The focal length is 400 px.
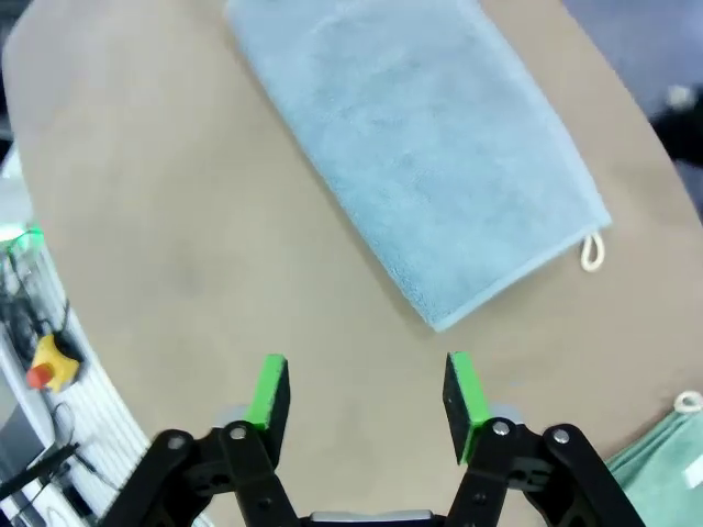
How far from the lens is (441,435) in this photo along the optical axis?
31.3 cm

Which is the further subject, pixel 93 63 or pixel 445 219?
pixel 93 63

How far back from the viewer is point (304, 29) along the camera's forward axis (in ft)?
0.984

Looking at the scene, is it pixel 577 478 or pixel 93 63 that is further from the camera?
pixel 93 63

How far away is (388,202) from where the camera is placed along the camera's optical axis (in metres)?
0.301

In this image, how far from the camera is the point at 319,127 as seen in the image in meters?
0.306

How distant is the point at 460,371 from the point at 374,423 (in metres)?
0.223

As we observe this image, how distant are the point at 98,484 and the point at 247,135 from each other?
30.93 inches

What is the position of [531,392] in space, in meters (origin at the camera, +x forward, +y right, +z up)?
(0.293, 0.146, -0.099)

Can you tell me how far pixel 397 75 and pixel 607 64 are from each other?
183 mm

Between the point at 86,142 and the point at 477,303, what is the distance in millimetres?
439

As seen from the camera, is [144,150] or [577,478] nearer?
[577,478]

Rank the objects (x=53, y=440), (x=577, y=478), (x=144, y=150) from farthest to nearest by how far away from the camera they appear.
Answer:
(x=53, y=440) > (x=144, y=150) > (x=577, y=478)

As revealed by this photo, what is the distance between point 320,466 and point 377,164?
27.2 cm

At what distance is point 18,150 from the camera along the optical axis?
0.396 metres

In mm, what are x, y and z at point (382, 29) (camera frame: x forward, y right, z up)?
(287, 25, 201)

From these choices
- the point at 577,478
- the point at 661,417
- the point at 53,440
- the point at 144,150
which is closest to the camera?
the point at 577,478

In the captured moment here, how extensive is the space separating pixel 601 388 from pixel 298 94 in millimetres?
355

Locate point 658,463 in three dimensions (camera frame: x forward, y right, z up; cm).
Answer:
(24.9, 27.5, -17.3)

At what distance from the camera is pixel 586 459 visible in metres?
0.080

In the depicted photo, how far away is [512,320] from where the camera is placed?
0.291 m

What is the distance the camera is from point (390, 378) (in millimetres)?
317

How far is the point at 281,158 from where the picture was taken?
0.317 meters
